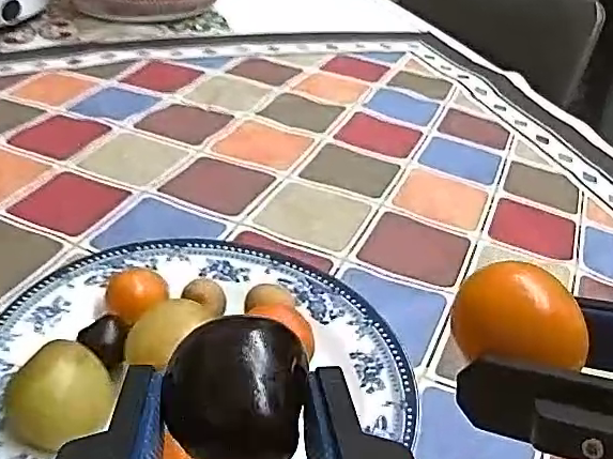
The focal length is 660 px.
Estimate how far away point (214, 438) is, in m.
0.11
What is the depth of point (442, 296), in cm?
39.0
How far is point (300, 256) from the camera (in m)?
0.42
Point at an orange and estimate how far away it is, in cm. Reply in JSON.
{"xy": [517, 310], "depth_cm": 13.4}
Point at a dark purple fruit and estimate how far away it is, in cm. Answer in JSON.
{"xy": [238, 372], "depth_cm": 10.8}
